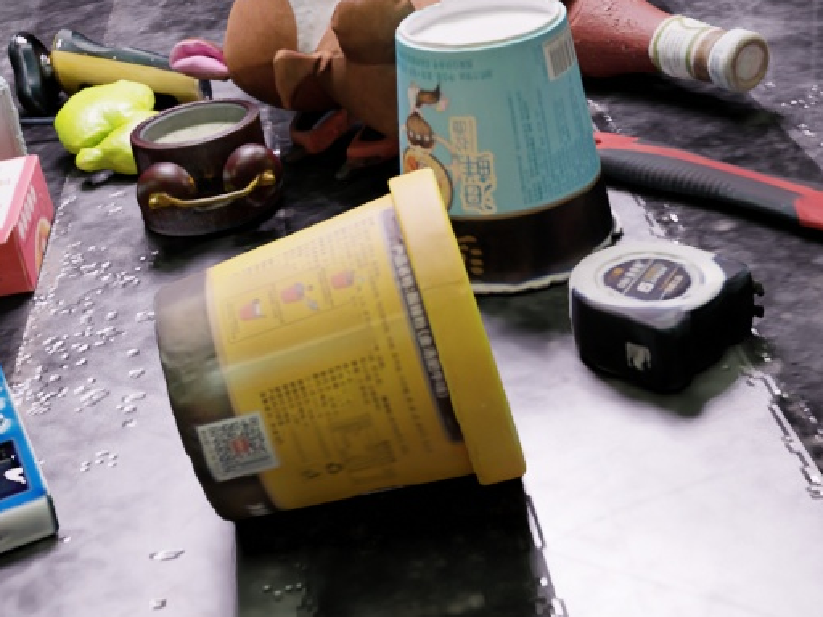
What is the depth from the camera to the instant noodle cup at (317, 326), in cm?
55.5
